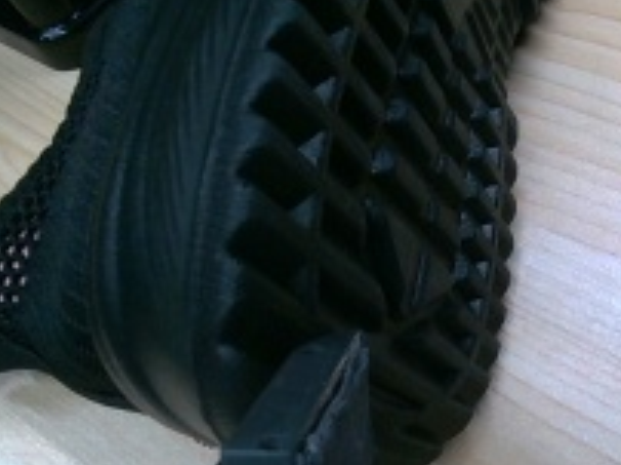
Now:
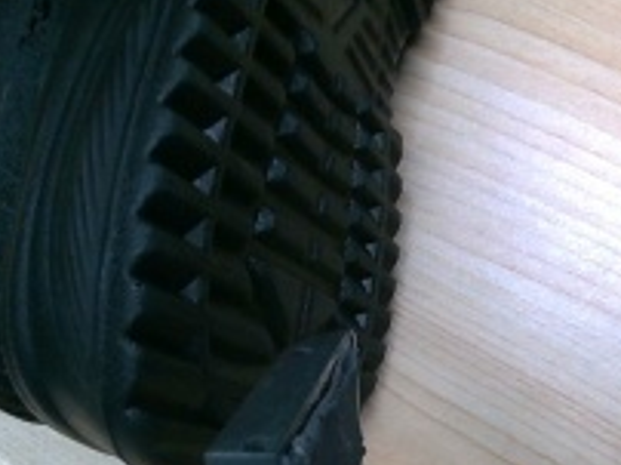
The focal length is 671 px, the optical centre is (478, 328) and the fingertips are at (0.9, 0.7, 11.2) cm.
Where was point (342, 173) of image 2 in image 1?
[461, 136]
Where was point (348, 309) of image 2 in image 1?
[462, 291]
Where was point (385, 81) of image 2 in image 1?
[501, 60]
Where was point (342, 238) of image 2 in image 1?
[458, 211]
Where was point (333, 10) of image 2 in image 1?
out of view
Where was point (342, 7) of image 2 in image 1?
out of view
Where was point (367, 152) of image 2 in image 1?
[485, 123]
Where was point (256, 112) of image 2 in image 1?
[380, 39]
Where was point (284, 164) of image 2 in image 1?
[404, 106]
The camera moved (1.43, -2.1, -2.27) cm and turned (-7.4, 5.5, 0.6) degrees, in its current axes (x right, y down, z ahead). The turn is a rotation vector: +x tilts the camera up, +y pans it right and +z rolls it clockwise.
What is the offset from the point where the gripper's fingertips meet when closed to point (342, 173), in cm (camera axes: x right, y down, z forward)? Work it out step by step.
Same point in image 1: (461, 136)
Lens distortion: small
Corrected for the turn = (461, 136) rotated by (7.4, -5.5, -0.6) degrees = (391, 37)
Disparity in y = 37 − 173 = -136 px
Pixels from centre = 37 − 328 = -291 px
Depth = (focal length × move down − pixels from centre × move ahead) / disparity = (671 × (-2.1) − (-291) × (-2.27)) / (-136) = (-1409.1 − 660.57) / (-136) = -2069.67 / (-136) = 15.2 cm
Right of the camera = (x − centre x) × depth / focal length = (342 − 478) × 15.2 / 671 = -3.1 cm
Down from the camera = (y − centre y) × depth / focal length = (173 − 328) × 15.2 / 671 = -3.5 cm
From the fingertips = (right, down, depth) − fingertips = (-3.1, -3.5, 15.2) − (0.9, 0.7, 11.2) = (-4.0, -4.2, 4.0) cm
Between the fingers? no
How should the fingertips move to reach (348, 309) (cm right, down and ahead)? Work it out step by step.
Same point in image 1: (462, 291)
Lens distortion: small
Corrected for the turn = (462, 291) rotated by (7.4, -5.5, -0.6) degrees = (395, 203)
Disparity in y = 203 − 309 = -106 px
Pixels from centre = 203 − 328 = -125 px
Depth = (focal length × move down − pixels from centre × move ahead) / disparity = (671 × (-2.1) − (-125) × (-2.27)) / (-106) = (-1409.1 − 283.75) / (-106) = -1692.85 / (-106) = 16.0 cm
Right of the camera = (x − centre x) × depth / focal length = (348 − 478) × 16.0 / 671 = -3.1 cm
Down from the camera = (y − centre y) × depth / focal length = (309 − 328) × 16.0 / 671 = -0.5 cm
From the fingertips = (right, down, depth) − fingertips = (-3.1, -0.5, 16.0) − (0.9, 0.7, 11.2) = (-4.0, -1.2, 4.8) cm
Between the fingers? no
